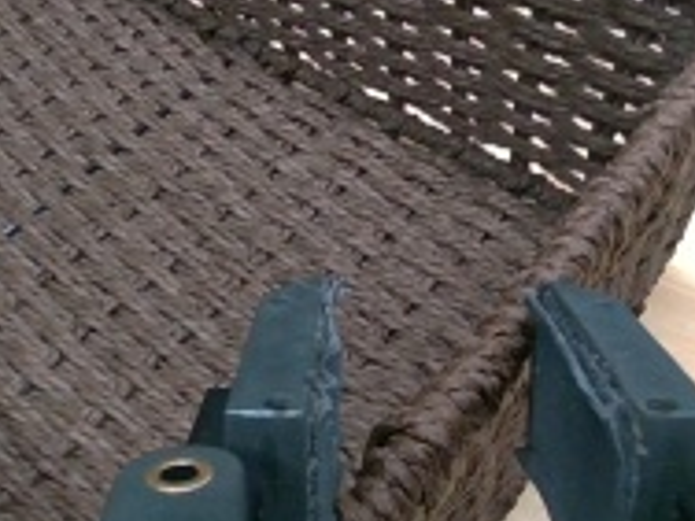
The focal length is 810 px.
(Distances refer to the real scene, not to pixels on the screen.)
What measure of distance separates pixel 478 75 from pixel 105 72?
0.493ft

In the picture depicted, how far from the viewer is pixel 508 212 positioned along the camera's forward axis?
270 mm

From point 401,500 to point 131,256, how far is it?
194 mm

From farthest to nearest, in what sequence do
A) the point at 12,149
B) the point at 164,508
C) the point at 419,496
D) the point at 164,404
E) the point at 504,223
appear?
1. the point at 12,149
2. the point at 504,223
3. the point at 164,404
4. the point at 419,496
5. the point at 164,508

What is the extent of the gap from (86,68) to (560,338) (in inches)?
10.91

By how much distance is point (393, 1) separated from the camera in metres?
0.271

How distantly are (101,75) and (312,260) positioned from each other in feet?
0.417

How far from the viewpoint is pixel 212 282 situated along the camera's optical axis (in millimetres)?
257

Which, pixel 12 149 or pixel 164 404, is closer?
pixel 164 404

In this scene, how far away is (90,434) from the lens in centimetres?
22.5

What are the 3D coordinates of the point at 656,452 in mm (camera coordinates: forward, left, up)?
(72, -28, -18)

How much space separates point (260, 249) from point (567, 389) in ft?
0.608

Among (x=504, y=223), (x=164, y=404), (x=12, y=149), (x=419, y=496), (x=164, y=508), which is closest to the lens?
(x=164, y=508)

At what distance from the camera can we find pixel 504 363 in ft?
0.335

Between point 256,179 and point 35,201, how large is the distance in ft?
0.253

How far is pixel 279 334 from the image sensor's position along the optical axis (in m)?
0.090

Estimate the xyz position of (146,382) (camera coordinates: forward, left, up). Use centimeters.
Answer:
(23.5, 5.9, -3.6)

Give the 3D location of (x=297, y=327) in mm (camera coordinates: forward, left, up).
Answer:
(92, 6, -8)

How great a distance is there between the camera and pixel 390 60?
28.5cm

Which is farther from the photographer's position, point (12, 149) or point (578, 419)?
point (12, 149)

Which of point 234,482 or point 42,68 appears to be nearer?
point 234,482

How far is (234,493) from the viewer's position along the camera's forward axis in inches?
2.62

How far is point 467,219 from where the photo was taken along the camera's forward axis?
269mm
